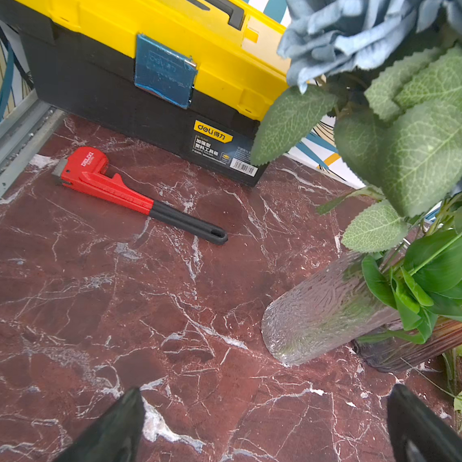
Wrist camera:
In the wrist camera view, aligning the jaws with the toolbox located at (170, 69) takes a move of 11 cm to the left and 11 cm up.
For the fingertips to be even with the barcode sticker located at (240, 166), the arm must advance 38 cm.
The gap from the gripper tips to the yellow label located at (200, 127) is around 37 cm.
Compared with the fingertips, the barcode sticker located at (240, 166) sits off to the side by 4 cm to the left.
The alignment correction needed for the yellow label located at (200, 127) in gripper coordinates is 9 cm to the left and 5 cm up.
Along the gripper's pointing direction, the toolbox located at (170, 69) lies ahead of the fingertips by 30 cm.
